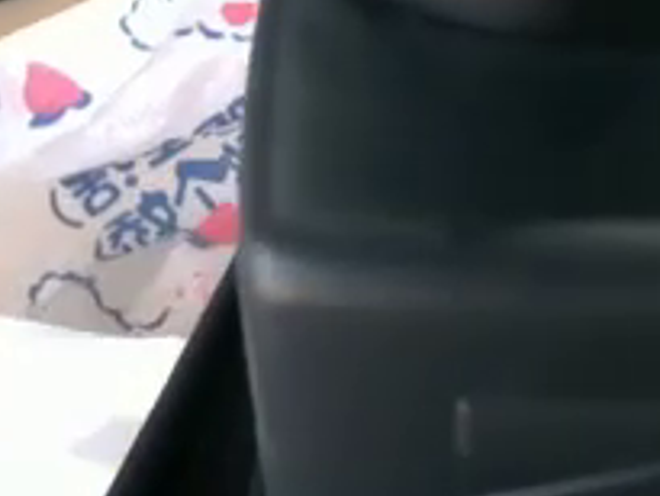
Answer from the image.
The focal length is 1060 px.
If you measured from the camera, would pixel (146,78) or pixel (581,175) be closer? Pixel (581,175)
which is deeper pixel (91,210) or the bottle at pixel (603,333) Pixel (91,210)
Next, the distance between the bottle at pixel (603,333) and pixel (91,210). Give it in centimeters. 38.0 cm
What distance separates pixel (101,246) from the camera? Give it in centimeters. 41.8 cm
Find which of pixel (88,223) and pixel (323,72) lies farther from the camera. Pixel (88,223)
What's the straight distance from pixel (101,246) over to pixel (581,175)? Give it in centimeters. 38.1 cm
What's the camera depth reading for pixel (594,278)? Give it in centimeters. 4.8 cm
